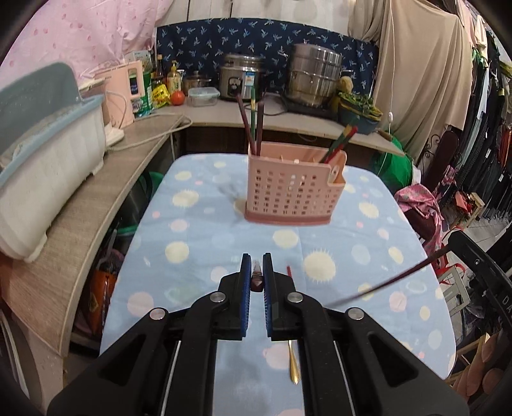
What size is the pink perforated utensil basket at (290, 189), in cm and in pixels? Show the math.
Real size: about 15.9 cm
Edges: (293, 225), (298, 145)
Size in pixels = sqrt((298 - 293)^2 + (225 - 145)^2) = 80 px
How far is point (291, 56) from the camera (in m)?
0.740
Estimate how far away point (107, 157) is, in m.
0.415
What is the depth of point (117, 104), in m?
0.490
